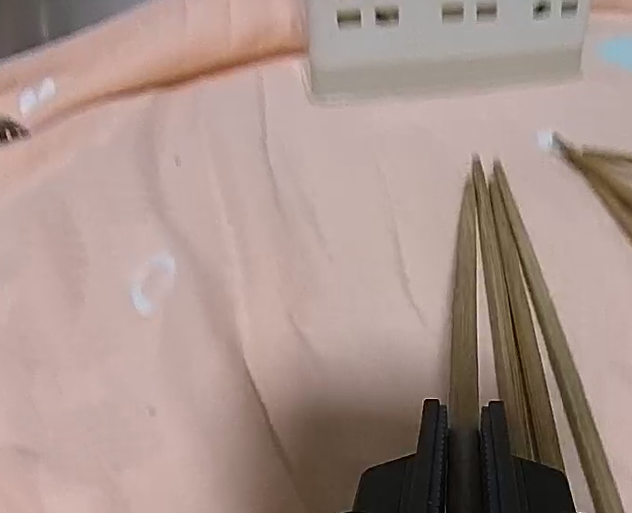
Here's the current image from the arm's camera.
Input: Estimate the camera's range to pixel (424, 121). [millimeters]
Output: The camera is separated from pixel (424, 121) by 312 millimeters.
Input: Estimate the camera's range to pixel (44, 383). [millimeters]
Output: The camera is separated from pixel (44, 383) by 201 millimeters.
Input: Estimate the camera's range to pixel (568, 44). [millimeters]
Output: The camera is separated from pixel (568, 44) by 334 millimeters.
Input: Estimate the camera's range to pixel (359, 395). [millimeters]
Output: The camera is separated from pixel (359, 395) by 183 millimeters.
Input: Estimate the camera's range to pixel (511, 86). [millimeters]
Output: The camera is separated from pixel (511, 86) by 341 millimeters.
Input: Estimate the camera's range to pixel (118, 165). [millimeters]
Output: The camera is separated from pixel (118, 165) by 307 millimeters.
